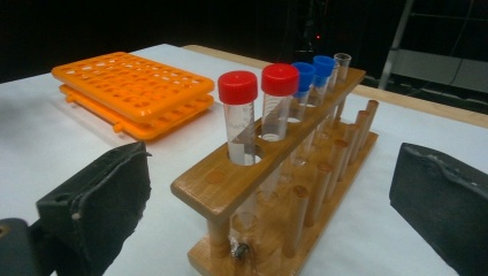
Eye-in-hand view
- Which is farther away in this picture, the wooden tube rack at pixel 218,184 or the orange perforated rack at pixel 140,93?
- the orange perforated rack
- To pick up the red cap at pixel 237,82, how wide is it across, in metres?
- 0.019m
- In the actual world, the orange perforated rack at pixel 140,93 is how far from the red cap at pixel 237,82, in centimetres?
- 23.3cm
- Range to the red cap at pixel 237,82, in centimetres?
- 12.3cm
